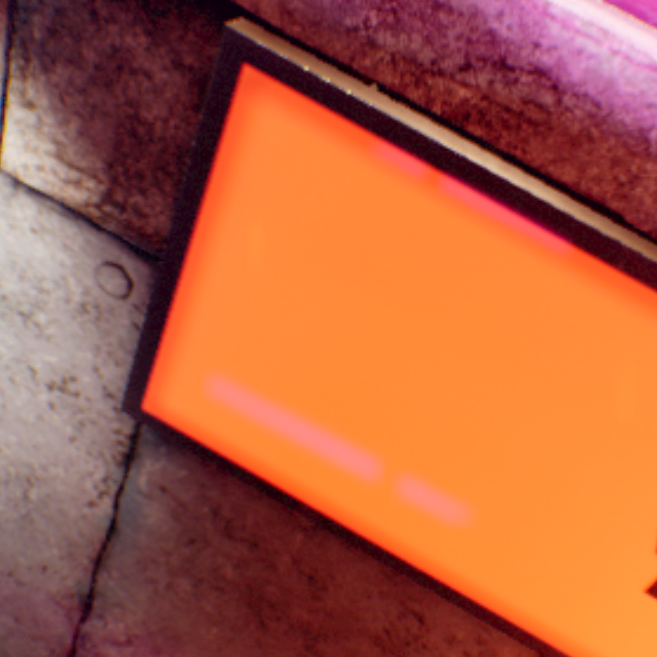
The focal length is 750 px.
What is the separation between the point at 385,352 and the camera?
2536mm

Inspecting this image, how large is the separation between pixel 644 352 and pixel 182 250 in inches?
61.4

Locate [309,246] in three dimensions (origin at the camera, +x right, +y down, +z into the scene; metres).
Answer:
(-0.05, -0.27, 2.45)

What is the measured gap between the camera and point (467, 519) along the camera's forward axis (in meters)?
2.76

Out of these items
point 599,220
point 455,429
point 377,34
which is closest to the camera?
point 377,34

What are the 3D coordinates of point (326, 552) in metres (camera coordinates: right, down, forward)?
(0.01, 0.98, 3.39)

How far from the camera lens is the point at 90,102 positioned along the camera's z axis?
2.63m

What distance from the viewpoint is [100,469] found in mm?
3732

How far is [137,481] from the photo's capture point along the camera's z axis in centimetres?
365

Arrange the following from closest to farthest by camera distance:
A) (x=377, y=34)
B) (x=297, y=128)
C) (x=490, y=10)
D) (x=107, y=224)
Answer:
(x=490, y=10) < (x=377, y=34) < (x=297, y=128) < (x=107, y=224)

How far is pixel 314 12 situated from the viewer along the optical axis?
201 cm

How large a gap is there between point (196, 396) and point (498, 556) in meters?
1.30

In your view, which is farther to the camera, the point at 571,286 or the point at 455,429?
the point at 455,429

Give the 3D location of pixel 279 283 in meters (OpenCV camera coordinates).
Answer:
(-0.15, -0.15, 2.57)

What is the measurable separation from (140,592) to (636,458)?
279 cm

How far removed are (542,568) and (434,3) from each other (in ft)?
6.54

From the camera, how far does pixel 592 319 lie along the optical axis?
7.14 feet

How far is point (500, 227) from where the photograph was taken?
2.15 metres

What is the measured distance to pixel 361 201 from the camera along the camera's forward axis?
2293mm

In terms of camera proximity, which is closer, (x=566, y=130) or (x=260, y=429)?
(x=566, y=130)

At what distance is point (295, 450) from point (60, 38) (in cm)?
165

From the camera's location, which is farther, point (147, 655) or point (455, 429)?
point (147, 655)

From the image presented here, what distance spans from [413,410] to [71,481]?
6.63 feet
